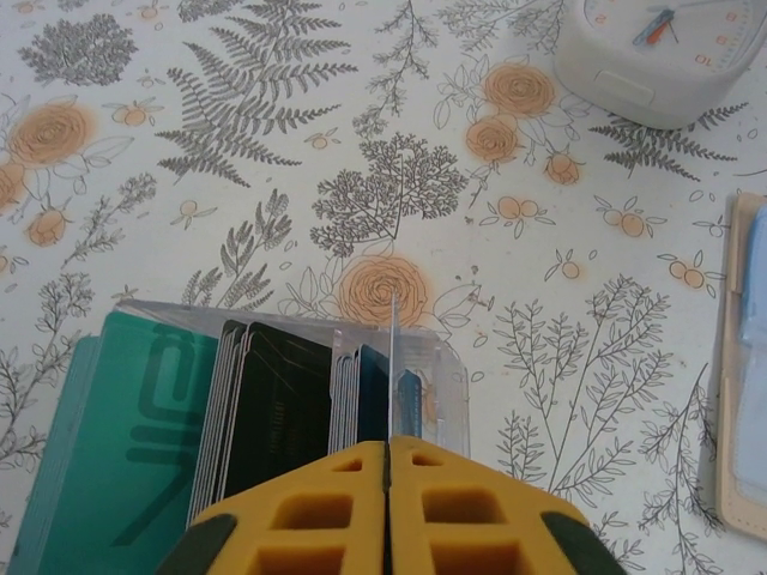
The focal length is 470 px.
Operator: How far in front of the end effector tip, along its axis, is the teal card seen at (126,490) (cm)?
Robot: 1.8 cm along the approach axis.
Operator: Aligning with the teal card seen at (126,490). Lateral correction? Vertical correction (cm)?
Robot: 6.9 cm left and 2.9 cm down, roughly.
